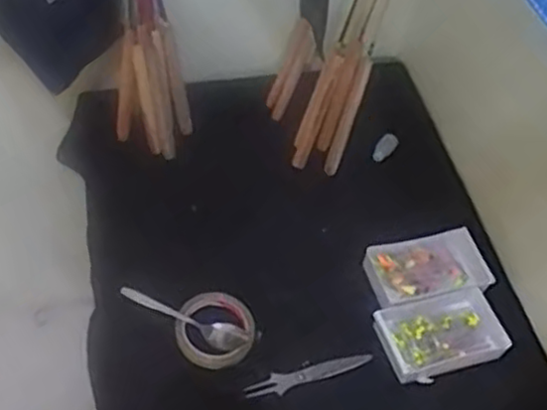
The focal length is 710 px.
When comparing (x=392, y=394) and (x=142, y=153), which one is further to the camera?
(x=142, y=153)

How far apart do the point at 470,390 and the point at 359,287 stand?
0.171m

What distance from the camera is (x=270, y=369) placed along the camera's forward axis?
2.838 feet

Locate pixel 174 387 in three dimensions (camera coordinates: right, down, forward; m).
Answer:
(-0.120, 0.220, 0.850)

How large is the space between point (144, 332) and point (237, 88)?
1.471 ft

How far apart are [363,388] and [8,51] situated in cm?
66.4

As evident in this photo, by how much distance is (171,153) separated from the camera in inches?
41.50

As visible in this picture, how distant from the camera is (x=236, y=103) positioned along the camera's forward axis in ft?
3.654

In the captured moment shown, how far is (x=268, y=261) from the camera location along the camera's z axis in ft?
3.345

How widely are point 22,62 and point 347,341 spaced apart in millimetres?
601

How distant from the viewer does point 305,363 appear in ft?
2.880

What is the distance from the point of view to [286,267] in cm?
102.8

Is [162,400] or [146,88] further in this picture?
[146,88]

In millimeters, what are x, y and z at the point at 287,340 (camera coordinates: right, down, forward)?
(15, 165, 882)

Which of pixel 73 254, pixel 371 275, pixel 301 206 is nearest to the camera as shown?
pixel 371 275

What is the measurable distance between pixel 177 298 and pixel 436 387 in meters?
0.344

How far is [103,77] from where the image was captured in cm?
109.3

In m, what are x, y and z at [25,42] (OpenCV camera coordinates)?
(-0.349, -0.230, 0.962)

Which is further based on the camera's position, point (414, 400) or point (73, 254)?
point (73, 254)

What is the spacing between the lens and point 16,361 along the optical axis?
1.524 metres

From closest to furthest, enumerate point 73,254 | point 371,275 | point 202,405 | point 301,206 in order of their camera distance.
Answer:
point 202,405, point 371,275, point 301,206, point 73,254

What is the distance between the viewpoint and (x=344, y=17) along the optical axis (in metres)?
0.971

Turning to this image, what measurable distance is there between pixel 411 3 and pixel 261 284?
53.2 cm
